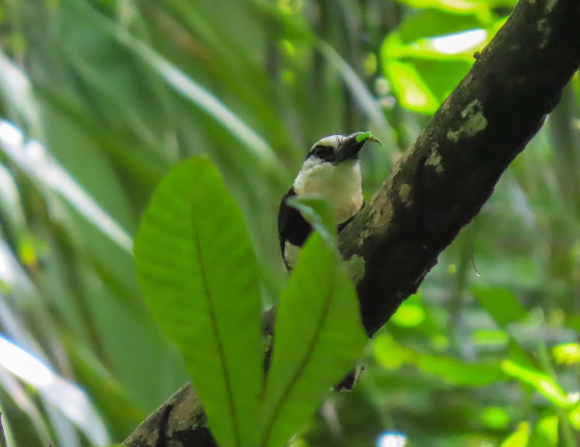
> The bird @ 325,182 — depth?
The depth is 80.1 cm.
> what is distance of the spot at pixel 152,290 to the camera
Close to 39.8 cm.
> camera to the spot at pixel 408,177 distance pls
Roughly 50.1 cm from the viewpoint.
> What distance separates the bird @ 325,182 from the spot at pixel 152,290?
I'd say 41.5 cm.
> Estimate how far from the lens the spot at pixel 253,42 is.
It's about 89.0 cm away.
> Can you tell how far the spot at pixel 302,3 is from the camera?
I'd say 85.5 cm.
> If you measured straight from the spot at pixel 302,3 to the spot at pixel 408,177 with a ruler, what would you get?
About 39.3 cm, straight-line.
